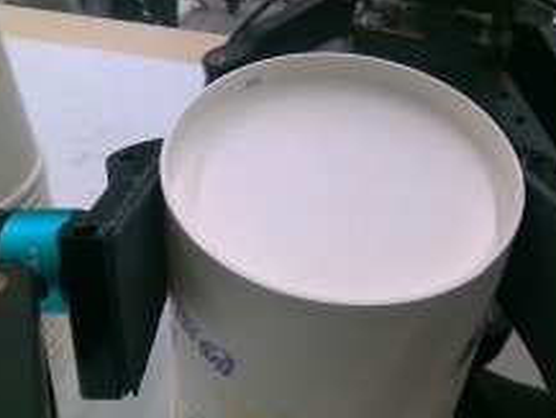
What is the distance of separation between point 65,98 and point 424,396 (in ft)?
1.32

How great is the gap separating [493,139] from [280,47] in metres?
0.11

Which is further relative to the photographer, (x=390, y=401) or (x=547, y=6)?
(x=547, y=6)

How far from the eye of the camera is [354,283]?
7.5 cm

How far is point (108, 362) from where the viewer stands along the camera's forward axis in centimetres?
8.0

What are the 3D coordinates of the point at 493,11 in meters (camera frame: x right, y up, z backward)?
(0.065, 0.059, -0.163)

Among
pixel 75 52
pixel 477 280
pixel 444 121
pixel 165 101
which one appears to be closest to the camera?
pixel 477 280

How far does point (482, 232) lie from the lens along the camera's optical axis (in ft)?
0.27

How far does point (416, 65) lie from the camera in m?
0.17

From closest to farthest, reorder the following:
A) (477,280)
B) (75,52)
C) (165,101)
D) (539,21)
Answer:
(477,280) → (539,21) → (165,101) → (75,52)

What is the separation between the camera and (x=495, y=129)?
0.09 m

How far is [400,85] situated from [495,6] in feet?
0.27

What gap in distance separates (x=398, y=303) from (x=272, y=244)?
0.02 metres

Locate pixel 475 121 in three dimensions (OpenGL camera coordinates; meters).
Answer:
(0.033, 0.015, -0.092)

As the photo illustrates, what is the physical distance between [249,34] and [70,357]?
0.543 ft

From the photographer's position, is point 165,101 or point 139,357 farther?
point 165,101

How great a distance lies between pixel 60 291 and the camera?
0.267 ft

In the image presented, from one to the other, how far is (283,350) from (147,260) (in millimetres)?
25

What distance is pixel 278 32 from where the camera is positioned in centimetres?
18.1

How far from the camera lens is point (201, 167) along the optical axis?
3.46 inches

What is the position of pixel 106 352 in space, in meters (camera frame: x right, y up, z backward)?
(-0.024, -0.020, -0.079)

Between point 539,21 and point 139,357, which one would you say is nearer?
point 139,357

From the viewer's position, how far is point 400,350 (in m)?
0.08
